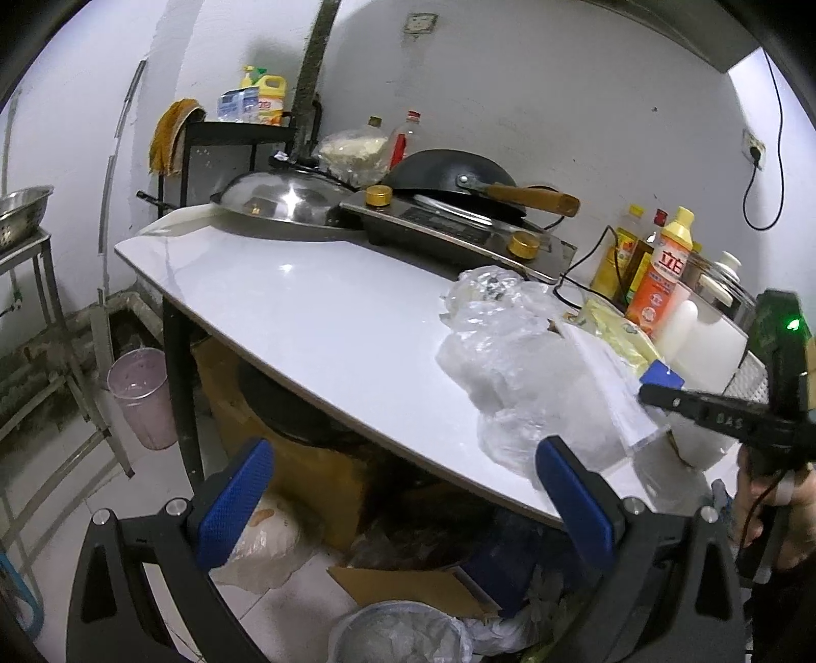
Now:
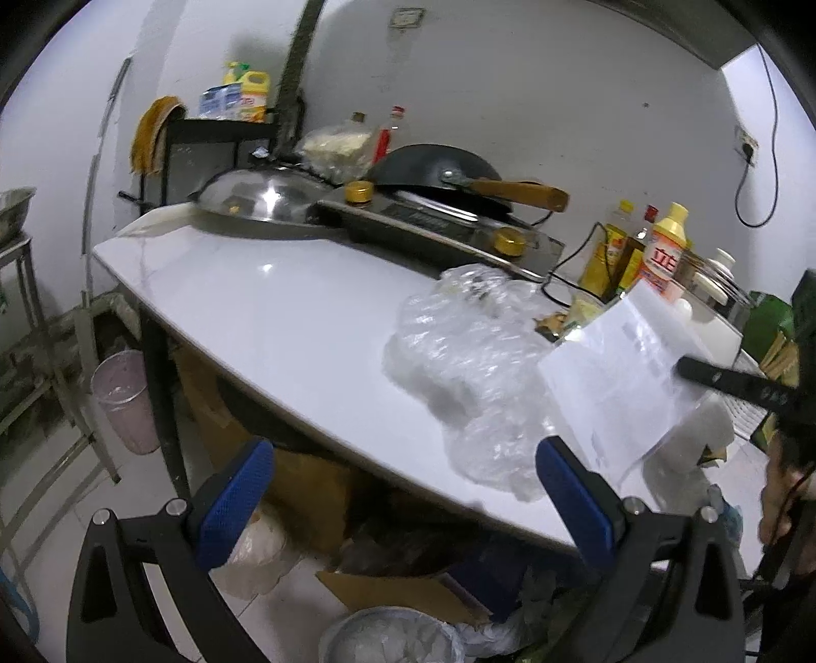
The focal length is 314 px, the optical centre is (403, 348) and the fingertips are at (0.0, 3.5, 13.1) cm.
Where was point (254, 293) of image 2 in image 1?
[278, 292]
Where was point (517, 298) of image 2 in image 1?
[530, 298]
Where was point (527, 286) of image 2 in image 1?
[540, 287]
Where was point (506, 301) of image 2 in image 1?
[519, 301]
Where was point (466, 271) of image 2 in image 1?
[482, 272]
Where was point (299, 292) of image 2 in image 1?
[323, 291]
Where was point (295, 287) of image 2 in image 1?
[317, 287]
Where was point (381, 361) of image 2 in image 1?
[405, 357]
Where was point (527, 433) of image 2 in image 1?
[544, 424]
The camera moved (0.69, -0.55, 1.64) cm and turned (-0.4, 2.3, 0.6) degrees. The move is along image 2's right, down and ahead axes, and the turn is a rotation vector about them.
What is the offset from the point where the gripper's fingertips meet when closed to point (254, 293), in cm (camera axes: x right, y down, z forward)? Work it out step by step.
Same point in image 1: (278, 292)
Lens distortion: too large to triangulate
Depth ≈ 27.5 cm
Right of the camera ≈ -14.3 cm
Down from the camera ≈ -5.3 cm
Offset = (right, down, depth) − fingertips = (-14.3, -5.3, 27.5) − (0.0, 3.5, 13.1) = (-14.3, -8.8, 14.4) cm
Between the fingers? no
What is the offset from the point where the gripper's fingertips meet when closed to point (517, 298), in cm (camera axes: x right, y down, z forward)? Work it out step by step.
Same point in image 1: (530, 298)
Lens distortion: small
Without the rotation = (530, 298) rotated by (0.4, -2.3, -0.6) degrees = (515, 295)
Parallax in y = 295 − 298 = -3 px, too small to triangulate
Depth ≈ 29.1 cm
Right of the camera ≈ 11.2 cm
Down from the camera ≈ -4.9 cm
Offset = (right, down, depth) − fingertips = (11.2, -4.9, 29.1) − (0.0, 3.5, 13.1) = (11.2, -8.4, 16.0) cm
Between the fingers? no
